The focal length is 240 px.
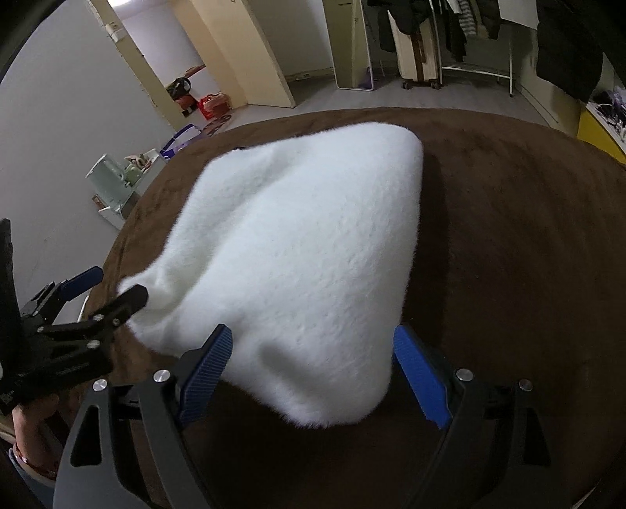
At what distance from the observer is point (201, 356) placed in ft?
0.275

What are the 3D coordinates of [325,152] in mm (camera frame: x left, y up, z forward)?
(-12, 112, 233)

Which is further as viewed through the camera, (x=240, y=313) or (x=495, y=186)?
(x=495, y=186)

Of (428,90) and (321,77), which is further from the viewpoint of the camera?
(321,77)

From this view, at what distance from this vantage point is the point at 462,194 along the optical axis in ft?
0.751

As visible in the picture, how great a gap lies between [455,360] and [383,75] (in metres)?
1.928

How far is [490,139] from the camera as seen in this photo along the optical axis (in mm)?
256

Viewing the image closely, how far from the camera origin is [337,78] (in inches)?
56.17

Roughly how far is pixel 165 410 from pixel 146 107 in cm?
173.3

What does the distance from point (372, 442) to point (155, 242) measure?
1.447 feet

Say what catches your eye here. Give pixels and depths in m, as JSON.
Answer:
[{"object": "brown blanket", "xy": [509, 243], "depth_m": 0.188}]

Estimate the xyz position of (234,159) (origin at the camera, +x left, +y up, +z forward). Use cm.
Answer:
(9.6, 12.2, 26.3)

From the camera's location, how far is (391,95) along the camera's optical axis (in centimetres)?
121.9

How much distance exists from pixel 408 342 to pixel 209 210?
0.222 metres

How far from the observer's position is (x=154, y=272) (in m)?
0.192

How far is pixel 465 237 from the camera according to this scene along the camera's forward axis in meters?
0.206

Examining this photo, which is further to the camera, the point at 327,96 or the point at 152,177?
the point at 327,96

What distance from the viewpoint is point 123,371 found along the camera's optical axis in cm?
25.9
